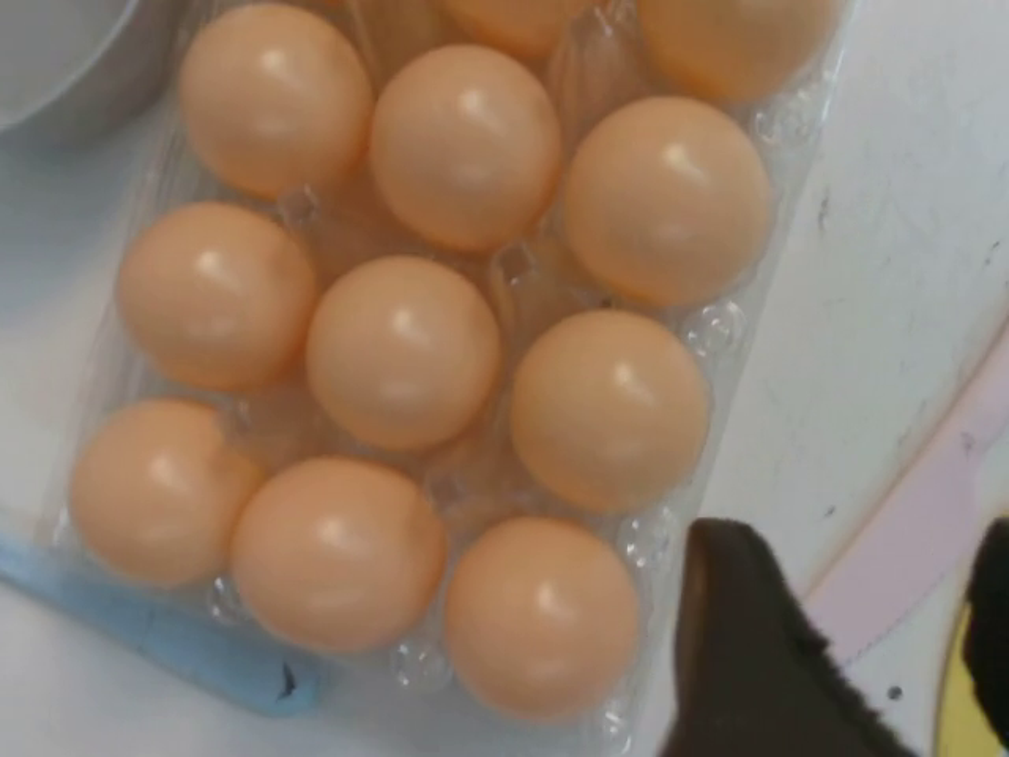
how wide is the corner egg, more than 6 centimetres? Yes or no?

No.

Please determine how far apart the egg box near (719, 331) and the corner egg near (541, 620) are.

~9.2 centimetres.

